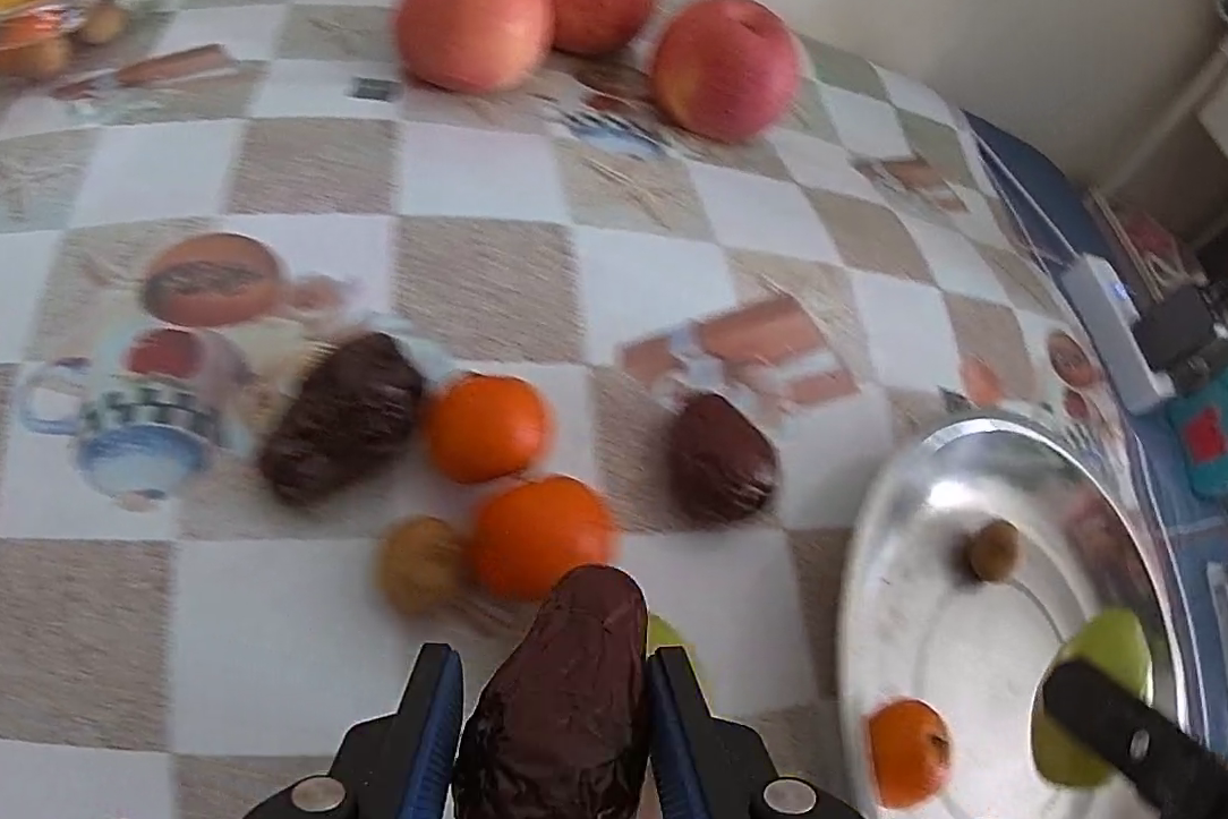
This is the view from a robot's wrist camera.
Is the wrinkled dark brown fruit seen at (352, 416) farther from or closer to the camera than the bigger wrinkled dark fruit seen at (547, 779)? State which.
farther

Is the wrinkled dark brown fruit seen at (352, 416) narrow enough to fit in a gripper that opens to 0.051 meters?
yes

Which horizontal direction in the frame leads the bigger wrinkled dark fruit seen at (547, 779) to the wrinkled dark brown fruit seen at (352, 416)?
left

